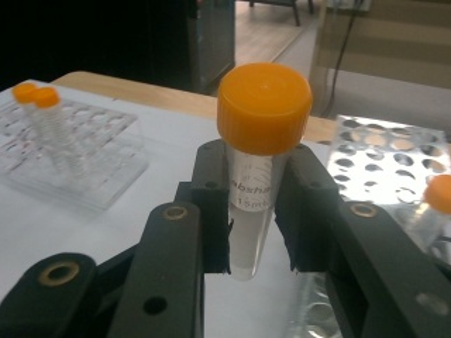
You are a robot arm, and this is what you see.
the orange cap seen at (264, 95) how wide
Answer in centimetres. Probably around 1.9 cm.
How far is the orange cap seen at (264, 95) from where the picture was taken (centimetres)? Somewhere near 5.9 cm.
